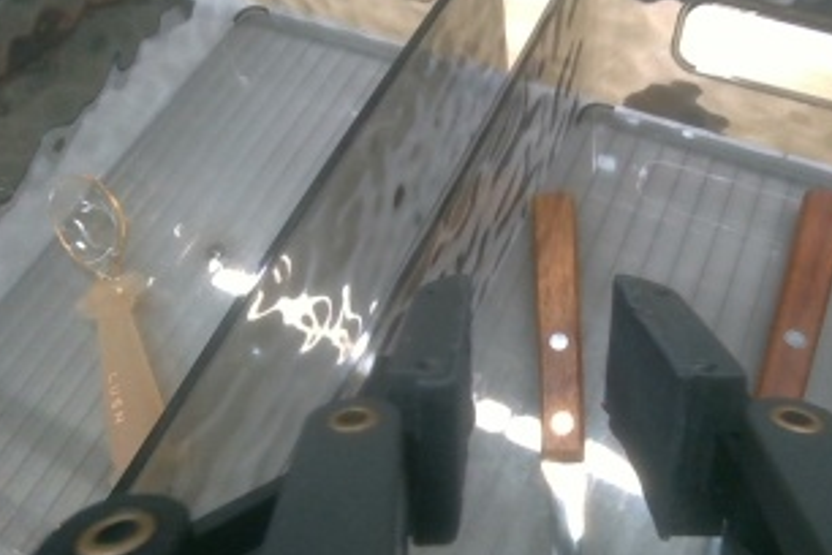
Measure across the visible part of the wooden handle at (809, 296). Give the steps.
True size ~ 1.5 cm
Opposite edges: (783, 290), (828, 301)
Apparent size = sqrt((828 - 783)**2 + (301 - 290)**2) = 46 px
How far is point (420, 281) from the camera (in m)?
0.152
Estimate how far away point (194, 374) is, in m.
0.135
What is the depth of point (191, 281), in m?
0.233
